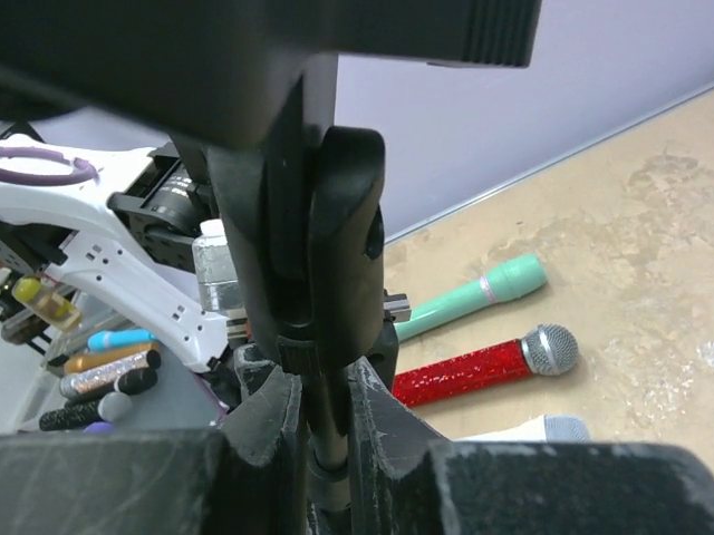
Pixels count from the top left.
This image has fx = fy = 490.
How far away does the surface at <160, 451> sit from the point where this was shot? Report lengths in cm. About 3.2 cm
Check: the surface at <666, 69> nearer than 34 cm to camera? No
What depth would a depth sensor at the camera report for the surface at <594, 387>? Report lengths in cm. About 47.1 cm
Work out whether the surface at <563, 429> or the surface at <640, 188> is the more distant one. The surface at <640, 188>
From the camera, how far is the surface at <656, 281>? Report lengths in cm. About 51.1 cm
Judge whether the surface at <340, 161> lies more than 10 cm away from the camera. No
